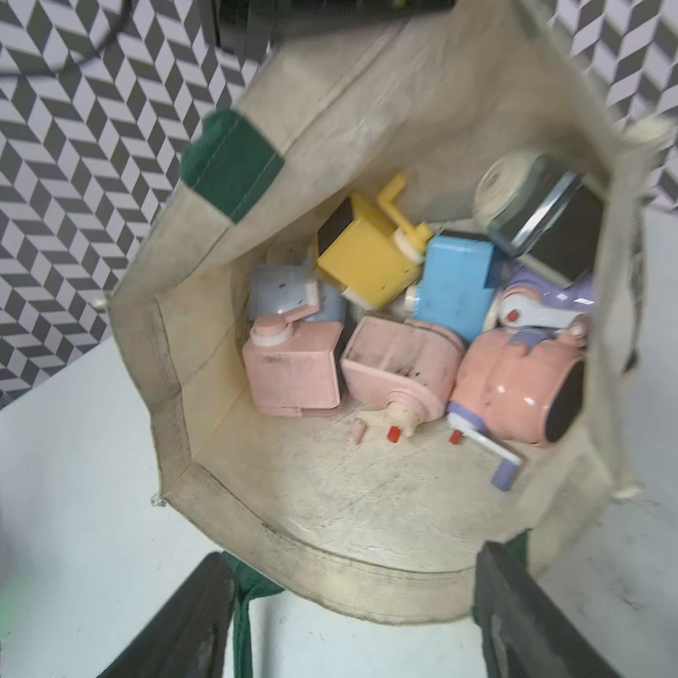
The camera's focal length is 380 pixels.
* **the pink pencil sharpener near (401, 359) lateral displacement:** 0.06 m to the right.
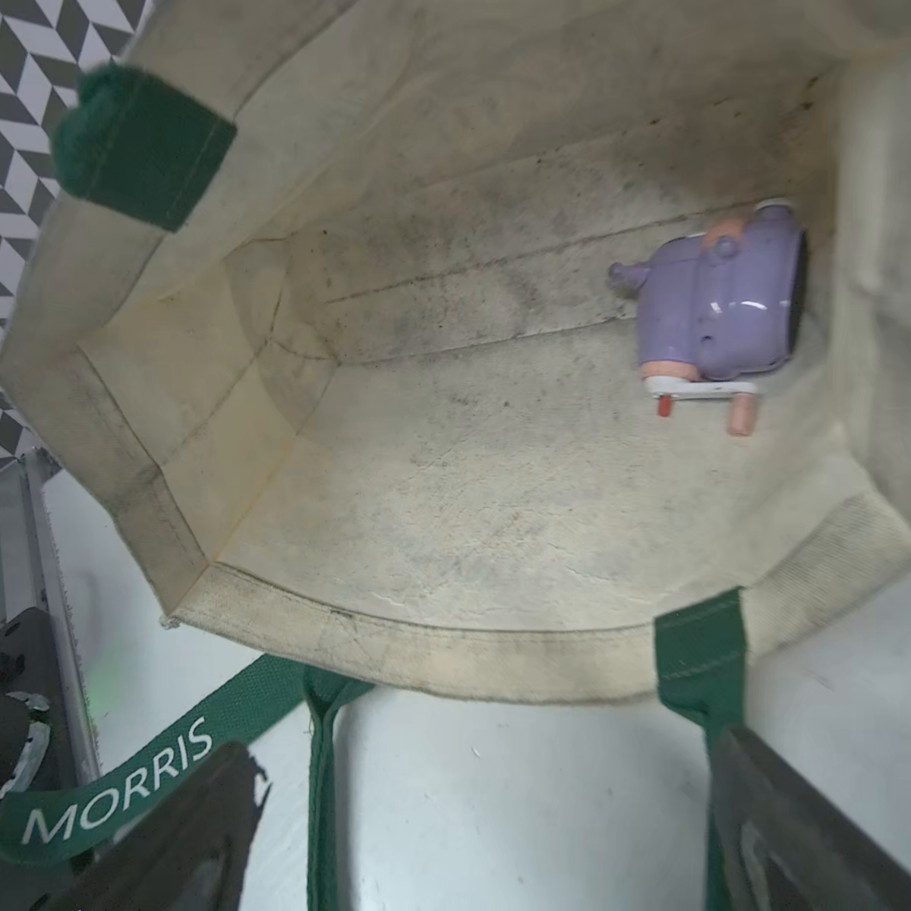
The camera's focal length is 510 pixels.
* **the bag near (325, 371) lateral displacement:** 0.08 m to the left.
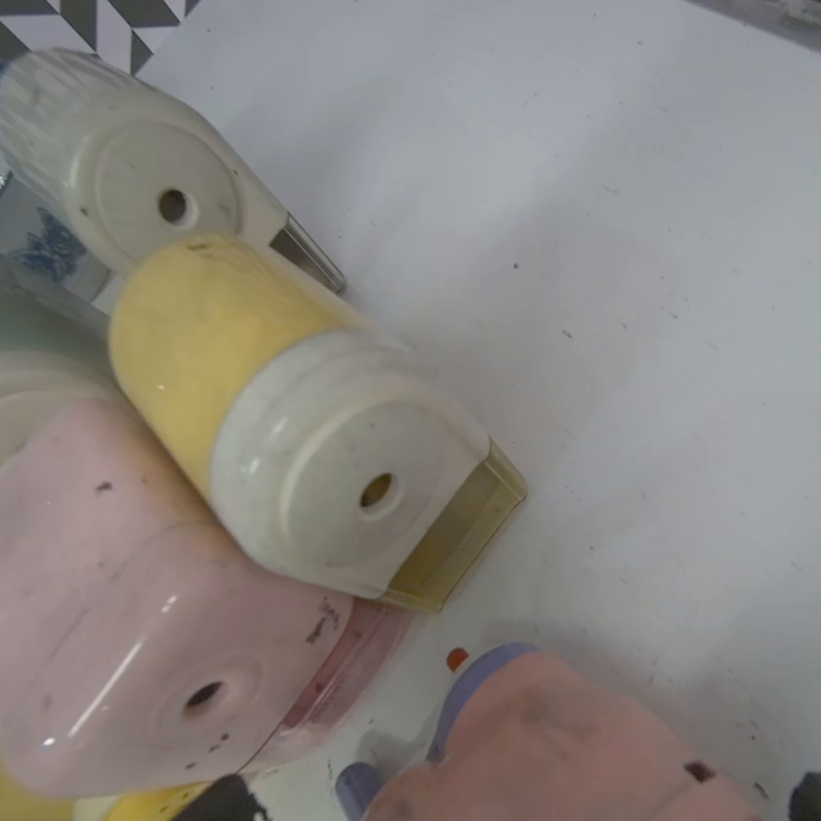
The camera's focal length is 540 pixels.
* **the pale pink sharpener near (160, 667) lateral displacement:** 0.06 m to the left.
